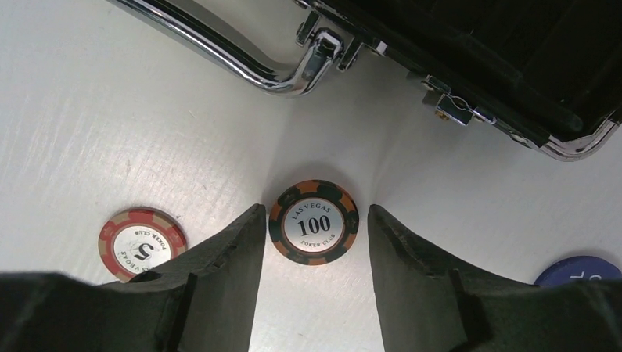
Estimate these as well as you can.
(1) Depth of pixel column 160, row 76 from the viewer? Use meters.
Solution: 0.136 meters
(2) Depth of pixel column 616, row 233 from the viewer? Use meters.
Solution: 0.159 meters
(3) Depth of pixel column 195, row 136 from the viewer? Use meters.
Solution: 0.143 meters
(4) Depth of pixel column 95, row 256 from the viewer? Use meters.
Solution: 0.161 meters
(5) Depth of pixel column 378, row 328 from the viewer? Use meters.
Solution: 0.176 meters
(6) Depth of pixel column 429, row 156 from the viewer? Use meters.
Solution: 0.146 meters
